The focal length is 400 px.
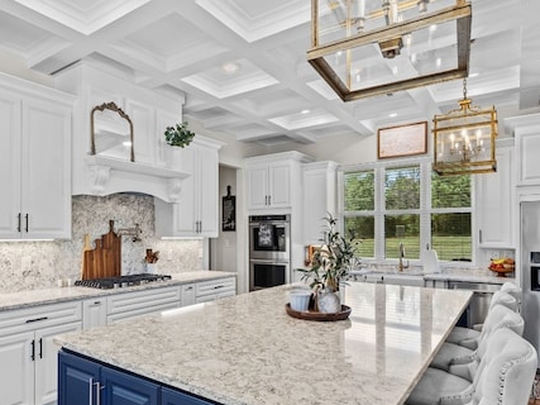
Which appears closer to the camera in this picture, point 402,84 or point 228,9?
point 402,84

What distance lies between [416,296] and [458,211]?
2.70m

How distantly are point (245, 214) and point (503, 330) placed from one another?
4.82 m

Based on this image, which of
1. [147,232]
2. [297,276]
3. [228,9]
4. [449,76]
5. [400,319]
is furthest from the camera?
[297,276]

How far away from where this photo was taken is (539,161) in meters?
4.28

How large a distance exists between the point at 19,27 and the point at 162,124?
158 centimetres

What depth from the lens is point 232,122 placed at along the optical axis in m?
5.50

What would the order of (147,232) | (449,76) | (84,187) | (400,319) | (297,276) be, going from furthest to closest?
(297,276), (147,232), (84,187), (400,319), (449,76)

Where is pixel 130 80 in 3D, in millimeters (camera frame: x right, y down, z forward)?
(-1392, -1207, 3967)

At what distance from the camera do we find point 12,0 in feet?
8.27

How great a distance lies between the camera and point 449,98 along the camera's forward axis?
496cm

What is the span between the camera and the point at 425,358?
1.60 meters

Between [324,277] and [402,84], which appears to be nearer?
[402,84]

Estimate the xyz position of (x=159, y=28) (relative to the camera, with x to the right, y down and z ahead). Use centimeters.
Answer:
(-89, -138, 323)

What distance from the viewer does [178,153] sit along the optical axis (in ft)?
14.9

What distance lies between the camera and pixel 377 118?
5.51 metres

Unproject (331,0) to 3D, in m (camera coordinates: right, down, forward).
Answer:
(0.22, -0.73, 1.55)

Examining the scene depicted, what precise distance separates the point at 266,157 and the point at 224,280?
2198 millimetres

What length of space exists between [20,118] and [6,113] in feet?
0.35

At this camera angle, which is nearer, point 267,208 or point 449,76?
point 449,76

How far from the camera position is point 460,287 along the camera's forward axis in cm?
462

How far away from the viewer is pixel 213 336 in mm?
1848

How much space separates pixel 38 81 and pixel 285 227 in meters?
3.60
